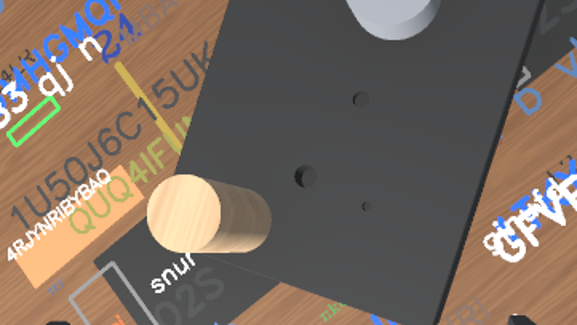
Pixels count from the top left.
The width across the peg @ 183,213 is 2.7 cm.
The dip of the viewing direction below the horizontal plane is 73 degrees.
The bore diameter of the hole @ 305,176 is 1.0 cm.
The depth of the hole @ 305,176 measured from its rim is 1.2 cm.
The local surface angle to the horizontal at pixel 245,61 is 0 degrees.
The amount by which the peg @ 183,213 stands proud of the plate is 5.9 cm.
